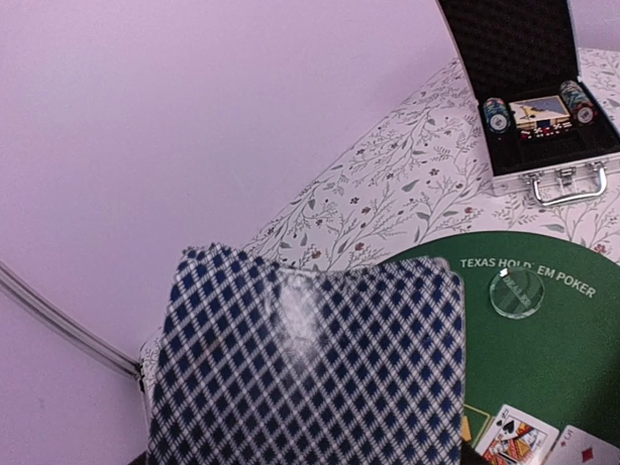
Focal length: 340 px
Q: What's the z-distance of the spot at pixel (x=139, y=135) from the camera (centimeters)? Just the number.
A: 50.1
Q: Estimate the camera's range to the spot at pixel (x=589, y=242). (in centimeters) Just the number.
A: 29.9
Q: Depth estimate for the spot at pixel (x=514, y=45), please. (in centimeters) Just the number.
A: 41.5
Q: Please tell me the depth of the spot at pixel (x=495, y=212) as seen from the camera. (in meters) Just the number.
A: 0.404
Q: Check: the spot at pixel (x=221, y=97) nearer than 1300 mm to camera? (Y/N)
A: Y
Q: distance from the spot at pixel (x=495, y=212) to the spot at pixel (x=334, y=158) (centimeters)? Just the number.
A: 37.4
